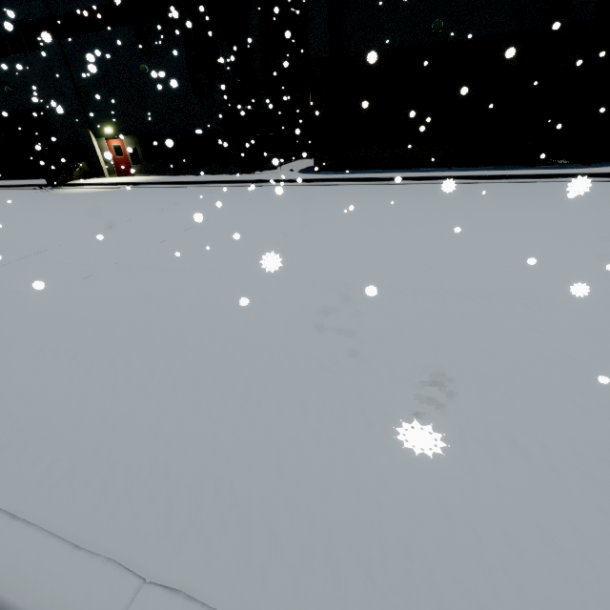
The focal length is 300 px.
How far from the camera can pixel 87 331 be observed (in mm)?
4598

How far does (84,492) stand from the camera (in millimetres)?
2492

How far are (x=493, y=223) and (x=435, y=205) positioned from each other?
7.91 feet

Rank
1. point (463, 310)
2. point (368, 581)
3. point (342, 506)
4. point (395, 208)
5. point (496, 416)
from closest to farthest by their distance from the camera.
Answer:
1. point (368, 581)
2. point (342, 506)
3. point (496, 416)
4. point (463, 310)
5. point (395, 208)

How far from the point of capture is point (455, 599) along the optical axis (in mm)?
1789

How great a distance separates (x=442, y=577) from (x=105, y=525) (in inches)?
92.9

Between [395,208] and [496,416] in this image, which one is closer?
[496,416]

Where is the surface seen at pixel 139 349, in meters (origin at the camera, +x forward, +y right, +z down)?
(4.12, -2.23, 0.60)

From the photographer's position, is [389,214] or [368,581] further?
[389,214]

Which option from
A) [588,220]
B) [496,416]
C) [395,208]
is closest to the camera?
[496,416]

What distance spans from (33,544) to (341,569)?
2.12 m

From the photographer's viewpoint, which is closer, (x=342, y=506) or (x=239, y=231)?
(x=342, y=506)

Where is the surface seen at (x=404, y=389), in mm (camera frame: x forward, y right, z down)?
(3205, 1047, 886)

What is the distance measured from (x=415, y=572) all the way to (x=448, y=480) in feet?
2.32

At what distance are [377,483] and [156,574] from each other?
5.32 feet

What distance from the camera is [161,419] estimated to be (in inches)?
120

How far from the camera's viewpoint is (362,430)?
111 inches

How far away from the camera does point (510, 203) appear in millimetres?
9523

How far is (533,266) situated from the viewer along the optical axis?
5562 millimetres

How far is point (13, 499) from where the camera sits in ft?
8.08

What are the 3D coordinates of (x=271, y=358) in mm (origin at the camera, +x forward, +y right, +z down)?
(3783, -420, 668)

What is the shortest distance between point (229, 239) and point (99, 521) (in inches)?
265

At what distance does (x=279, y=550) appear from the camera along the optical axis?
205cm
